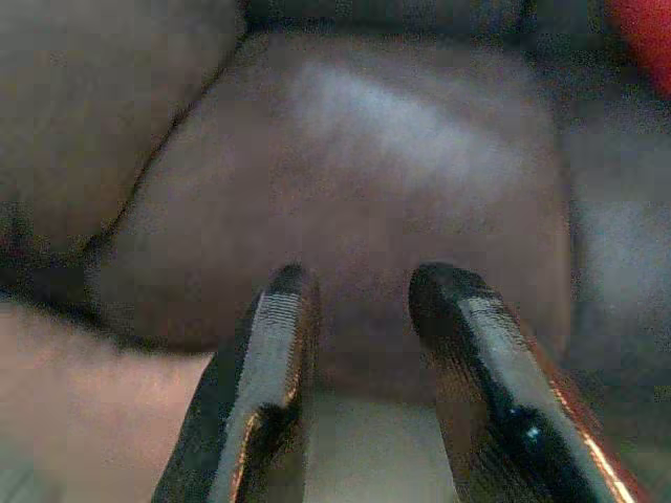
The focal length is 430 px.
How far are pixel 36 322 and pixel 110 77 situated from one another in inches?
11.36

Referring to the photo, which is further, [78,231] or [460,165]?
[460,165]

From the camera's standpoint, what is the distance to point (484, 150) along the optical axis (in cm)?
46.1

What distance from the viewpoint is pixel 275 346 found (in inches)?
2.51

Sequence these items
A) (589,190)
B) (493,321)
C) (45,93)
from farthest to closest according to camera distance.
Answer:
1. (589,190)
2. (45,93)
3. (493,321)

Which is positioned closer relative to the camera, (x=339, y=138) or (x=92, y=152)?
(x=92, y=152)

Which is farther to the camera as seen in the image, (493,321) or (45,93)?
(45,93)

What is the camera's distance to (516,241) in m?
0.41

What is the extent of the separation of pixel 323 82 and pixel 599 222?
14.04 inches

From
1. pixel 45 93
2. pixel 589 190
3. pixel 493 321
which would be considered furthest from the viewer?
pixel 589 190

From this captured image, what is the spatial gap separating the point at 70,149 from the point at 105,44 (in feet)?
0.46

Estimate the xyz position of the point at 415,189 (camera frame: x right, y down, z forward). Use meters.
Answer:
(0.076, -0.061, 0.423)

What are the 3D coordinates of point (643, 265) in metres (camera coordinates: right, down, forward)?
(0.285, 0.014, 0.398)

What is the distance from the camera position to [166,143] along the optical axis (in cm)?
47.3

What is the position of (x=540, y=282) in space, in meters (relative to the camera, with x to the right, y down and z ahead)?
(0.188, 0.030, 0.399)

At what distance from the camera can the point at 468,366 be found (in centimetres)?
6.5

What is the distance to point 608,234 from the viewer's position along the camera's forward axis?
417 mm

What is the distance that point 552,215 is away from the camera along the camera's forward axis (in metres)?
0.43

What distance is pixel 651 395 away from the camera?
15.78 inches

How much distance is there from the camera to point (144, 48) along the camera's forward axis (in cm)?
47.3

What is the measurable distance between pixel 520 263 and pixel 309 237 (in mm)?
200

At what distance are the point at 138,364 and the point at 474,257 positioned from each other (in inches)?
14.66

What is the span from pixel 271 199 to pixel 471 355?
0.37 meters
